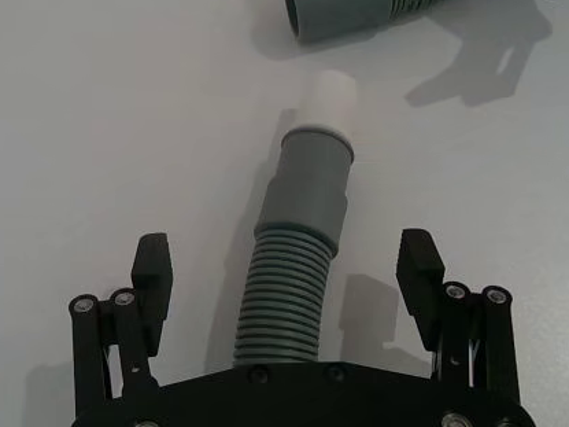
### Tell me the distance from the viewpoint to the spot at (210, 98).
23.6 cm

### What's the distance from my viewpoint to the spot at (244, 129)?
22.9 cm

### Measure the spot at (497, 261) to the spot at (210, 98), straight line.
13.4 cm

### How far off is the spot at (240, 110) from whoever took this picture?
23.3 cm

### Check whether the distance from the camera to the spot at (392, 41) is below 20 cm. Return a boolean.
false

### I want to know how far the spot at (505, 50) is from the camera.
24.1 cm

